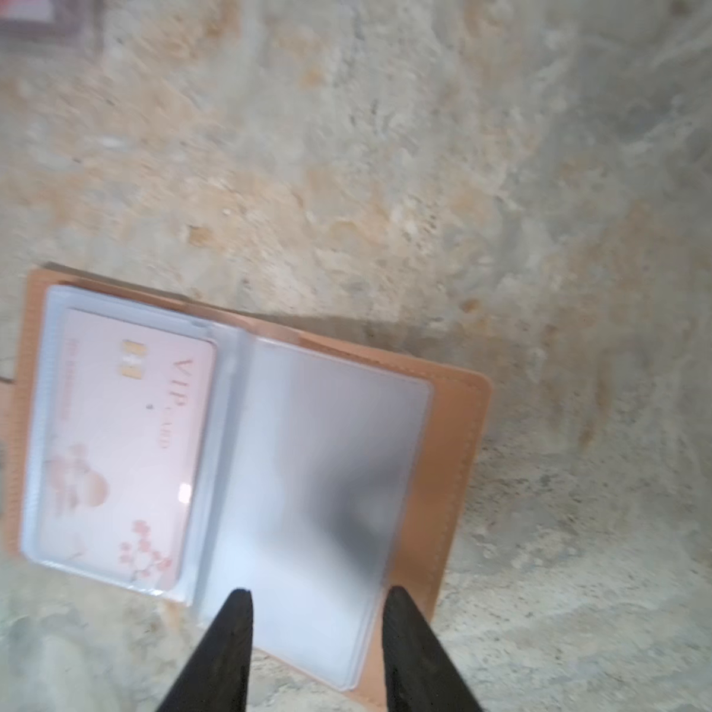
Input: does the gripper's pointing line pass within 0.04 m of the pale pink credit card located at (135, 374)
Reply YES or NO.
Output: NO
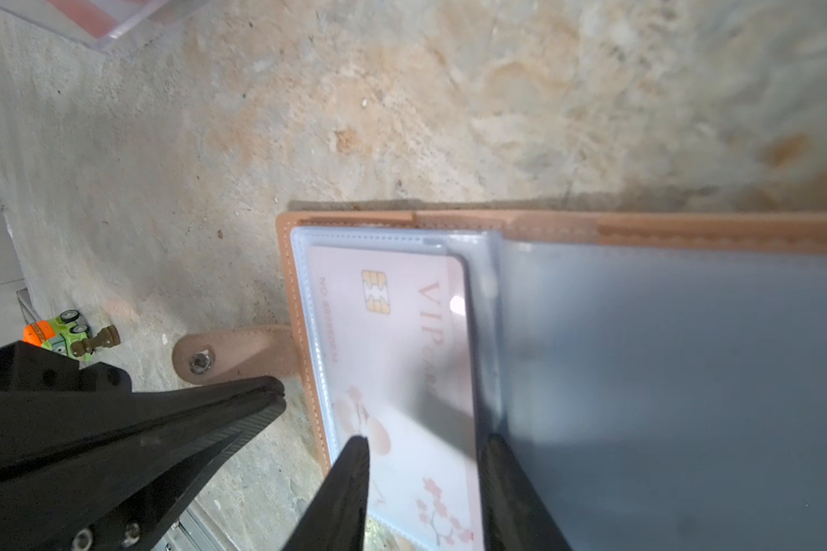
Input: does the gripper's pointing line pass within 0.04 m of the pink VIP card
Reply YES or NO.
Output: YES
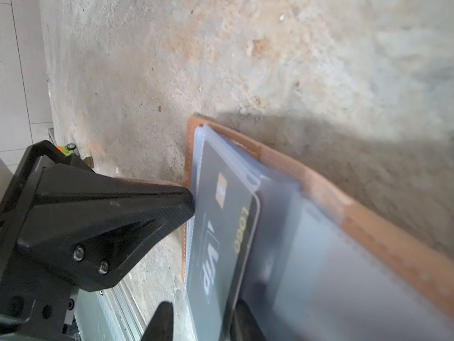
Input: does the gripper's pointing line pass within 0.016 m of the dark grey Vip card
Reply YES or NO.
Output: NO
